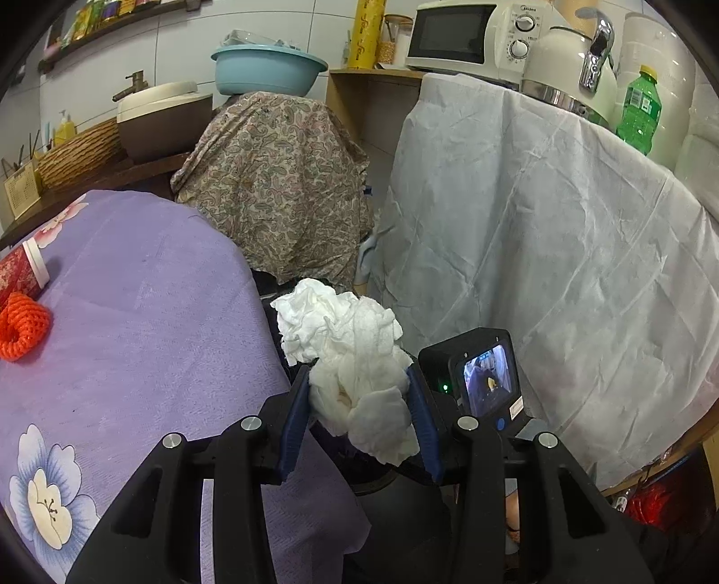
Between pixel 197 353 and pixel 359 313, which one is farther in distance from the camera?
pixel 197 353

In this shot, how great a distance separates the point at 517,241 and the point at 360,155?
2.079 feet

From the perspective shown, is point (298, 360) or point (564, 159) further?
point (564, 159)

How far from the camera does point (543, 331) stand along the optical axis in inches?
12.16

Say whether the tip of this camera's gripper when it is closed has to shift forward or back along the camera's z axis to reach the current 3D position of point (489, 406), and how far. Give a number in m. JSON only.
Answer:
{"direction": "forward", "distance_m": 0.030}

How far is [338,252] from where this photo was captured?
0.889m

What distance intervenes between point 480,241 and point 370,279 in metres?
0.449

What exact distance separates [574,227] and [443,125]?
0.986 feet

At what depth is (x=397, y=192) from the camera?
0.576m

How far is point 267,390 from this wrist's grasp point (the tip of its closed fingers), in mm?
60

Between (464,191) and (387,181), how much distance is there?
653mm

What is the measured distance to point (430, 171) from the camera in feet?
1.522

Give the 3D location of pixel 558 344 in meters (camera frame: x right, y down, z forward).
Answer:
(0.256, 0.055, 0.288)

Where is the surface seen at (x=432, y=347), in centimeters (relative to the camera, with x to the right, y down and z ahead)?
(4.6, 2.9, 17.2)

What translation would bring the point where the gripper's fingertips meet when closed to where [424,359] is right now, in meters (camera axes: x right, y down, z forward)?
(0.042, 0.003, 0.044)

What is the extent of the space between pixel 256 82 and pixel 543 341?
807mm

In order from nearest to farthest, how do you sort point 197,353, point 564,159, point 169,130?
point 197,353
point 564,159
point 169,130

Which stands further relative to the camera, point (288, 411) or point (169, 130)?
point (169, 130)

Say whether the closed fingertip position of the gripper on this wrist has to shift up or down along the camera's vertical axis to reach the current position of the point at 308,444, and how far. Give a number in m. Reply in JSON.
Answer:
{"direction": "down", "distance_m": 0.048}

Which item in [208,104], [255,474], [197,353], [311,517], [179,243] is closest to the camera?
[255,474]

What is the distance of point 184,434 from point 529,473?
161 mm

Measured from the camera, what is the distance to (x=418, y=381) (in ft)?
0.350

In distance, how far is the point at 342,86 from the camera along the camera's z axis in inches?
33.92

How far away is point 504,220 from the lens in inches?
14.54

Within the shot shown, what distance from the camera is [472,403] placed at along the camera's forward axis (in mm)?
155

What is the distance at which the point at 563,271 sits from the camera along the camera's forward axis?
281 mm

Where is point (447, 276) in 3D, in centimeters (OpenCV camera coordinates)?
(16.5, -4.8, 50.3)
